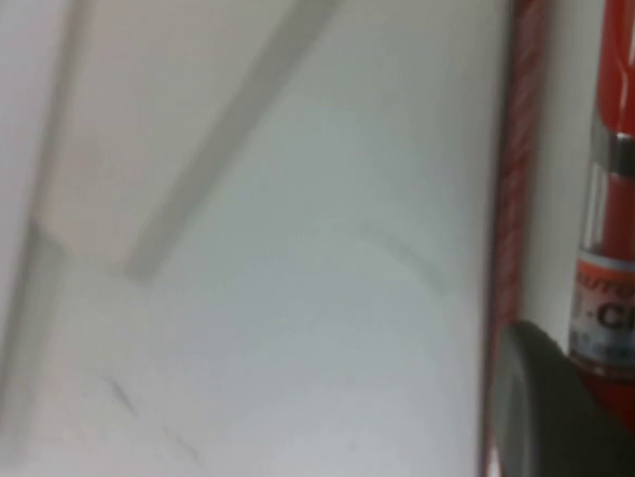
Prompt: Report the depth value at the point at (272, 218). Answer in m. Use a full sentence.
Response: The point at (272, 218) sits 0.144 m from the camera.

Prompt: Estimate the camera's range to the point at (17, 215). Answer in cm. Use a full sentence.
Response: The distance from the camera to the point at (17, 215) is 14.3 cm.

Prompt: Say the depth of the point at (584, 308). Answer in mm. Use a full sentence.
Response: The point at (584, 308) appears at a camera distance of 97 mm.

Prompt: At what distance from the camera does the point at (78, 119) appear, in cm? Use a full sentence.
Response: From the viewpoint of this photo, the point at (78, 119) is 13.8 cm away.

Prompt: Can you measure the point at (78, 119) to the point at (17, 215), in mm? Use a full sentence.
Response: Measured in 3D, the distance from the point at (78, 119) to the point at (17, 215) is 25 mm.

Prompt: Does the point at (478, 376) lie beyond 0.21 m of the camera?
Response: no

